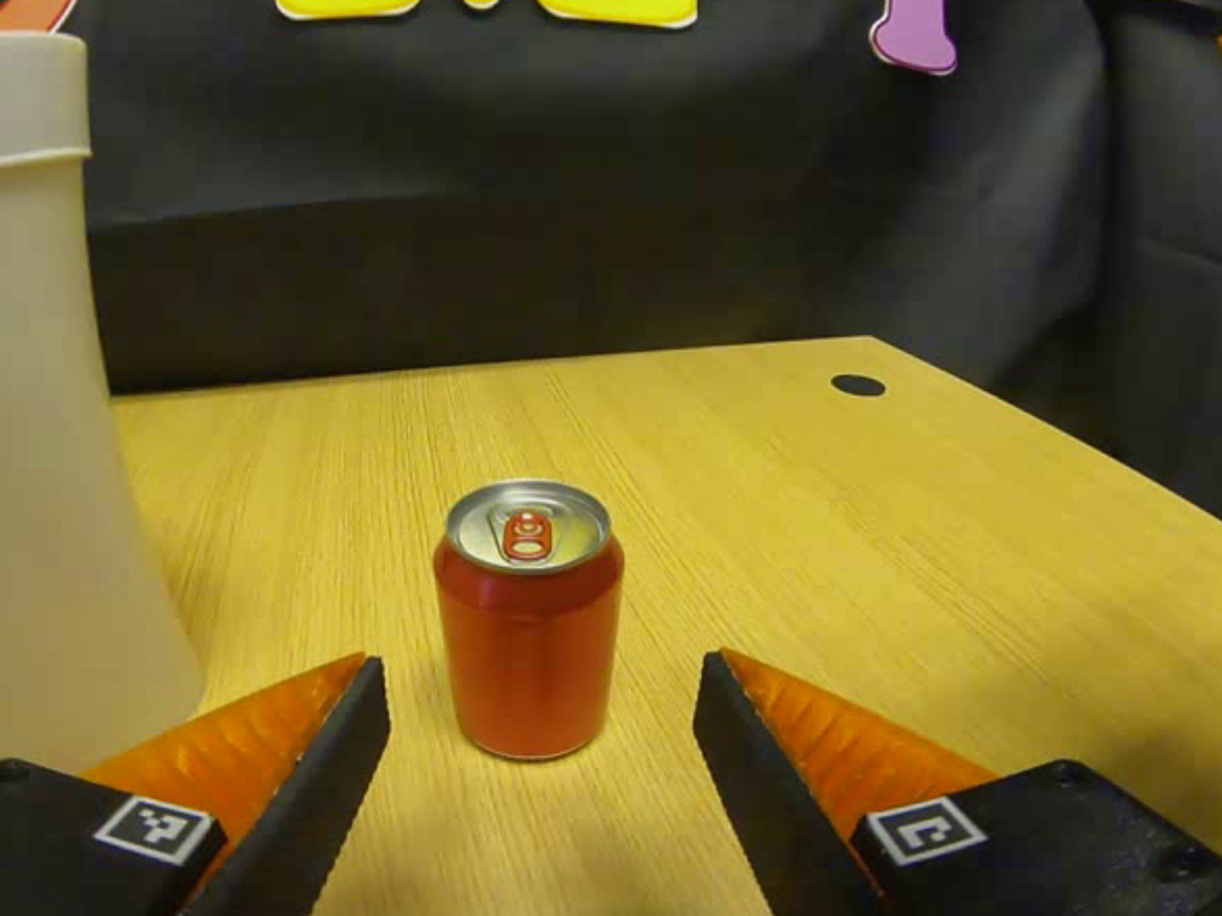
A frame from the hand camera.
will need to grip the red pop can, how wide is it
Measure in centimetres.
5.3

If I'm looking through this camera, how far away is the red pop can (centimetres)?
18.4

